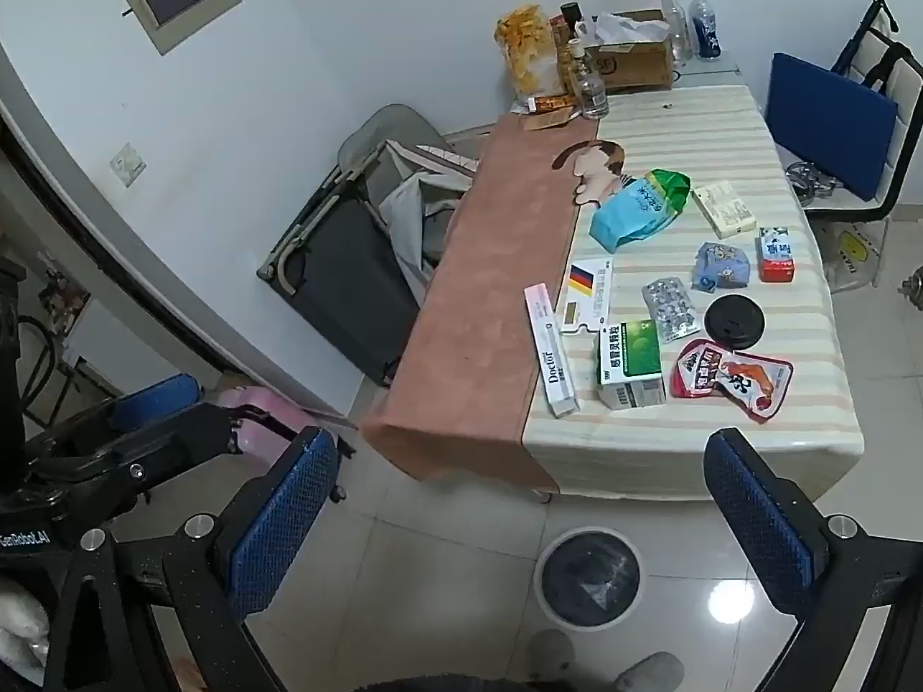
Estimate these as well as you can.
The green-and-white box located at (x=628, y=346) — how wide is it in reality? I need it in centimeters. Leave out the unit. 7.9
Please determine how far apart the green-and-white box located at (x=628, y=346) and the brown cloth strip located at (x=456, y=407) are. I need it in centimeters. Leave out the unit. 28.1
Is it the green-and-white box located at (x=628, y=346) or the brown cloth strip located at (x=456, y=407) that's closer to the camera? green-and-white box
